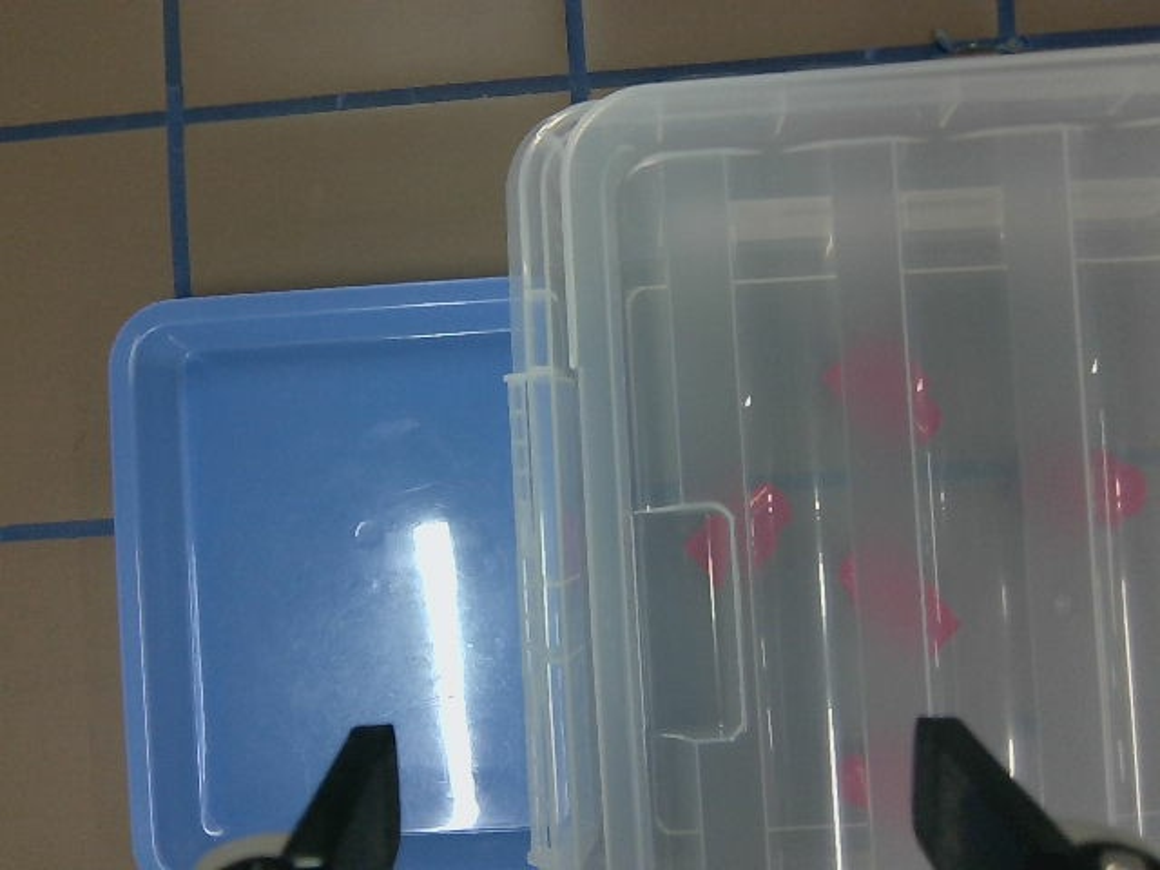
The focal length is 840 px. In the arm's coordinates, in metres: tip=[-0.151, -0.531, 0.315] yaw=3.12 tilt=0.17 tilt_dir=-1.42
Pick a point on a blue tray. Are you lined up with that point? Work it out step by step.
Blue tray: pixel (312, 454)
Spot straight below the gripper: (629, 572)
Gap right in the image: about -0.181 m
Gap up in the image: about 0.071 m
Image right, in the arm's axes = (cos(yaw), sin(yaw)) = (cos(3.12), sin(3.12)) = (-1.000, 0.022)
Image up, in the arm's axes = (-sin(yaw), cos(yaw)) = (-0.022, -1.000)
Move = gap right * image right + gap up * image up = -0.181 * (-1.000, 0.022) + 0.071 * (-0.022, -1.000) = (0.179, -0.075) m
Target = tip + move = (-0.151, -0.531) + (0.179, -0.075) = (0.028, -0.606) m
Length of the move = sqrt(0.179^2 + (-0.075)^2) = 0.194 m
Lined up (within 0.02 m)? 0.194 >= 0.02, so no
